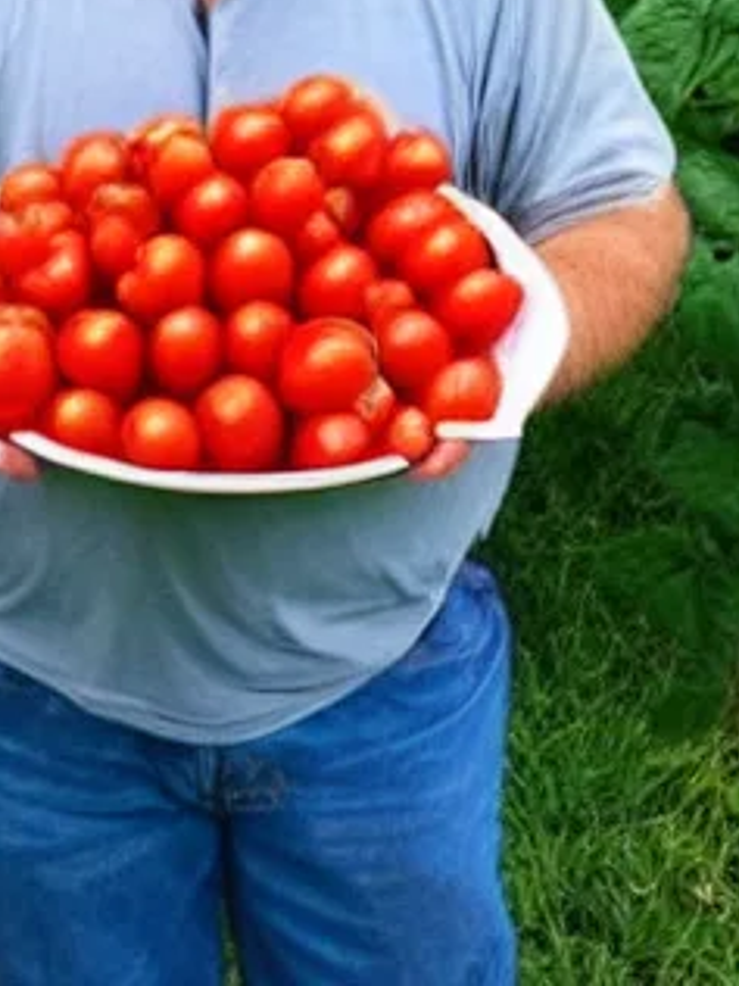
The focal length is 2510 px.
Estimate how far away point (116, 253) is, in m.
1.817
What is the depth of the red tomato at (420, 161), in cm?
186.6
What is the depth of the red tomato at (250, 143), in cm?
184.1
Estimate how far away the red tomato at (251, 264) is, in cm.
181.1
